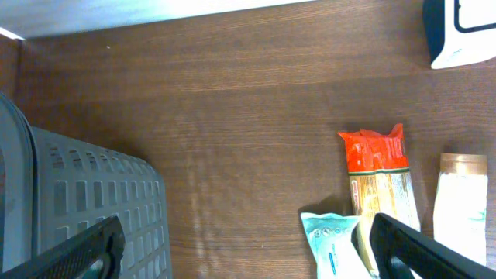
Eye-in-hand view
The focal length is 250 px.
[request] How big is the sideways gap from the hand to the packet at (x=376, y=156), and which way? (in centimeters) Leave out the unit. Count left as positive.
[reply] -17.7
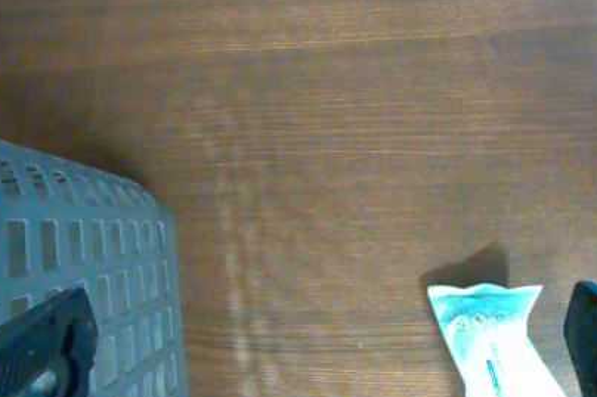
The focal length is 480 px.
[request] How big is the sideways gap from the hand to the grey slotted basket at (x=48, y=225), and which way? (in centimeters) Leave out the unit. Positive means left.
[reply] 15.7
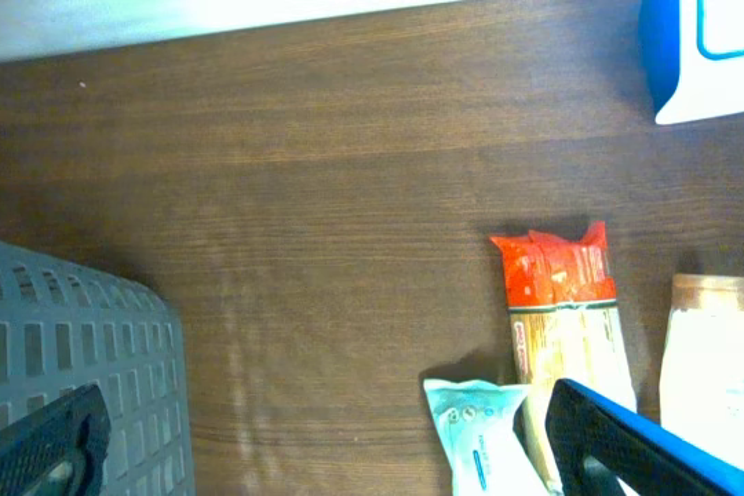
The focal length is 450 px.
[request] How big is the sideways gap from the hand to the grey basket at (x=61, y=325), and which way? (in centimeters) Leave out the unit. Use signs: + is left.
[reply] 15.6
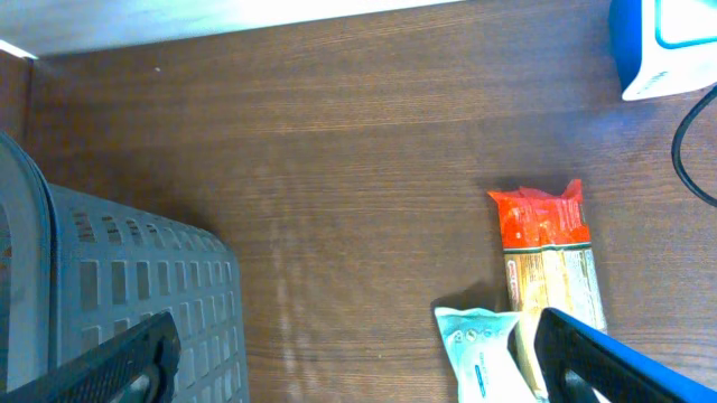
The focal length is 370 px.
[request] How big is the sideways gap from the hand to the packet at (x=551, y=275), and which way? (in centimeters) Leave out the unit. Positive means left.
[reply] -18.4
